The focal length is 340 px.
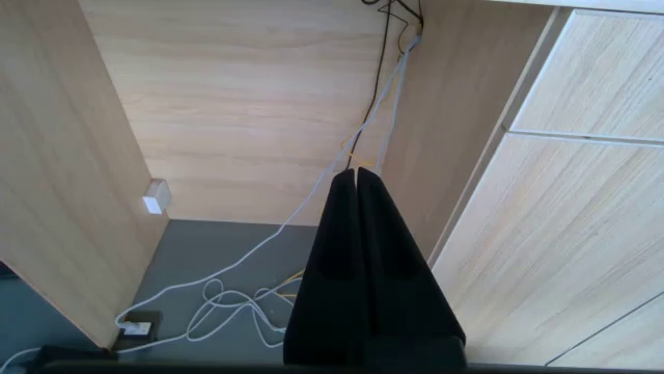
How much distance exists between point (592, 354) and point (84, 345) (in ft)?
4.239

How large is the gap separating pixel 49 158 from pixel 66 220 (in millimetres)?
145

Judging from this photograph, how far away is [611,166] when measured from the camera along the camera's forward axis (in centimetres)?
41.4

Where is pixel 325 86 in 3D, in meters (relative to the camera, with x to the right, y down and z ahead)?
(-0.017, -0.273, 0.861)

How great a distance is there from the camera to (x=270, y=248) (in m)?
1.190

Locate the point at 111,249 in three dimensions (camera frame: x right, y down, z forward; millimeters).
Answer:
(-588, 141, 926)

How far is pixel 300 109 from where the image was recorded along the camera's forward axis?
2.991 ft

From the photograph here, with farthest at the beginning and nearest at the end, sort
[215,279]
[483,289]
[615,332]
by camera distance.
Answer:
[215,279]
[615,332]
[483,289]

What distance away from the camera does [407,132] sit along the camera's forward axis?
30.42 inches

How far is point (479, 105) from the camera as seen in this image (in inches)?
17.71

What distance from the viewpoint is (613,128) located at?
37.3 centimetres

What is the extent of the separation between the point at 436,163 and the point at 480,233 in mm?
142

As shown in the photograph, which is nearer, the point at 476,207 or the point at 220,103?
the point at 476,207

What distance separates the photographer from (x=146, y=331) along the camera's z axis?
999 millimetres

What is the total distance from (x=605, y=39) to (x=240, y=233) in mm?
1111

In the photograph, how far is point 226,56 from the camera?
0.810 m

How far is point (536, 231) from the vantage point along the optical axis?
0.507 metres

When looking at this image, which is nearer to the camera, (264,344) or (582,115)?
(582,115)

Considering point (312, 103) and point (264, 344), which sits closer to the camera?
point (312, 103)

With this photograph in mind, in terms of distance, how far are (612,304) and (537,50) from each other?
60.0 cm

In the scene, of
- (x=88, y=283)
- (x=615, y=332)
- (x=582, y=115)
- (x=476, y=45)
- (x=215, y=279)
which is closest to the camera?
(x=582, y=115)

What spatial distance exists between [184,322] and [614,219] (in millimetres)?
1045

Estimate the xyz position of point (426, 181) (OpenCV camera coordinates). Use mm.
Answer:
(172, -28, 630)
